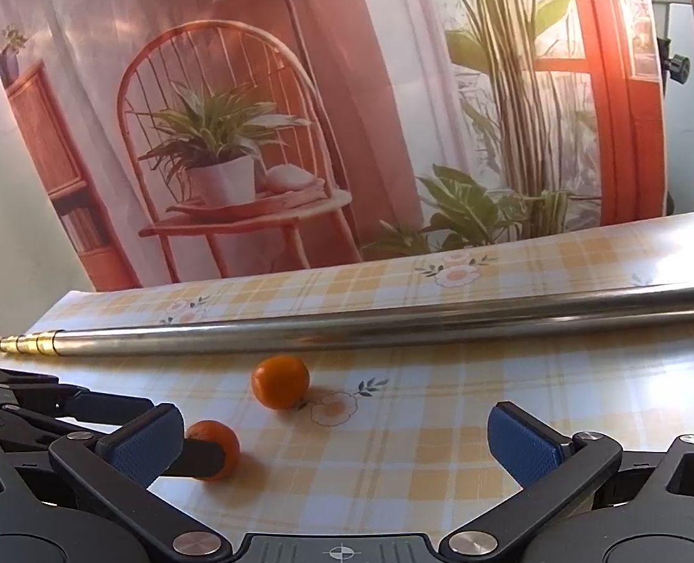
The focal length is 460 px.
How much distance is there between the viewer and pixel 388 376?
310 millimetres

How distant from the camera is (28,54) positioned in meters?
0.738

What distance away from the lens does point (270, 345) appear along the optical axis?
1.173 ft

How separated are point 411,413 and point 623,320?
0.495ft

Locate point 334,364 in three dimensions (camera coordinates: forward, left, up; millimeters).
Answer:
(335, 9, -60)

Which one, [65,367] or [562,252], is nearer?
[562,252]

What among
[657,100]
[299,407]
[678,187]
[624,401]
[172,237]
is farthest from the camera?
[172,237]

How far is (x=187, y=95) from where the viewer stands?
720mm

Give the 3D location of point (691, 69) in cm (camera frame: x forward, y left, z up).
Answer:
(60.9, -62.1, 38.6)

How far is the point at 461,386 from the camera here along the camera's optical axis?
28.2 cm

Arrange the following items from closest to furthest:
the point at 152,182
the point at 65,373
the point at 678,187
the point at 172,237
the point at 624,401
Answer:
the point at 624,401, the point at 65,373, the point at 678,187, the point at 152,182, the point at 172,237

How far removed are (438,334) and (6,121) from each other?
131.9cm

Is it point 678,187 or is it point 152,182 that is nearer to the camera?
point 678,187

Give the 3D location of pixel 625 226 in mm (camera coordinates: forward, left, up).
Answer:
(393, -268, 55)

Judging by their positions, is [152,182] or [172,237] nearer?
[152,182]

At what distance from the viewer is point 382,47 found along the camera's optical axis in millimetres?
601

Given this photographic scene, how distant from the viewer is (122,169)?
84.6 cm

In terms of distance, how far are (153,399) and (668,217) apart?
0.502m

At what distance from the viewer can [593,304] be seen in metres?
0.274

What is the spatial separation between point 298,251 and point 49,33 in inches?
27.05

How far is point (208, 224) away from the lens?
2.841ft

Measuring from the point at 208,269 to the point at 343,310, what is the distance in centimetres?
60.4

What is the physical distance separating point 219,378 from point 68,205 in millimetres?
832
